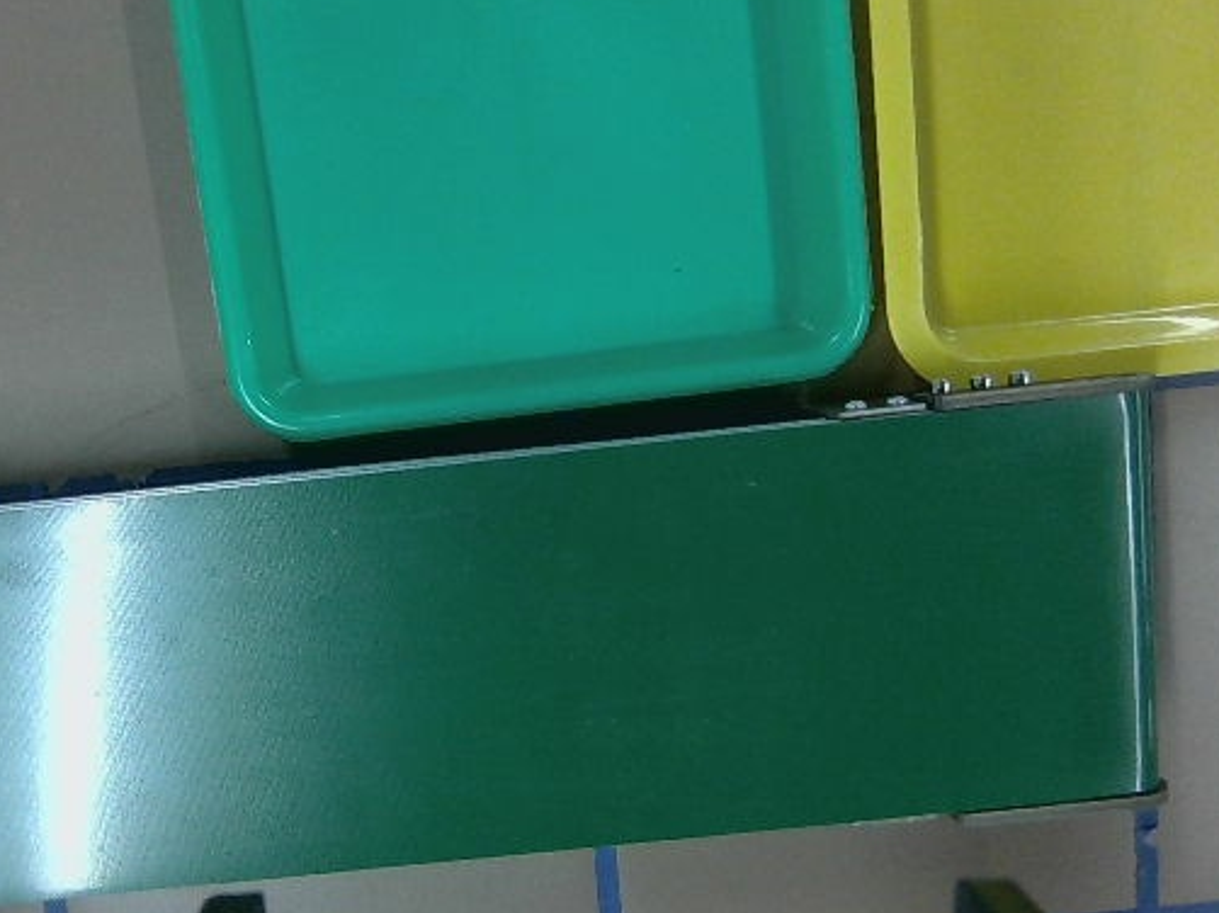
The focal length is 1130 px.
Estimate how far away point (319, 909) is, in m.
0.502
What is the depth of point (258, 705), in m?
0.419
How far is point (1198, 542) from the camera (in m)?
0.477
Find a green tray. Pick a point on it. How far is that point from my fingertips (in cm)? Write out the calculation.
Where the fingertips would meet: pixel (602, 911), depth ≈ 16.0 cm
Green tray: pixel (528, 166), depth ≈ 45.3 cm
Forward = object depth - fingertip depth = 45.3 - 16.0 = 29.3 cm
Right of the fingertips ≈ -0.8 cm
Down from the fingertips ≈ -19.4 cm
Distance = √(forward² + right² + down²) = √(29.3² + (-0.8)² + (-19.4)²) = 35.1 cm
